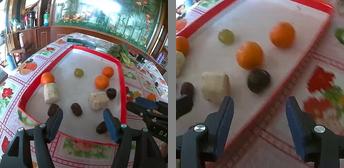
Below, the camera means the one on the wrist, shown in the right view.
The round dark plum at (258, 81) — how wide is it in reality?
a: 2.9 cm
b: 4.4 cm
a: 2.9 cm

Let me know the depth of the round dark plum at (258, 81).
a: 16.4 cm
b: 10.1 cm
a: 16.4 cm

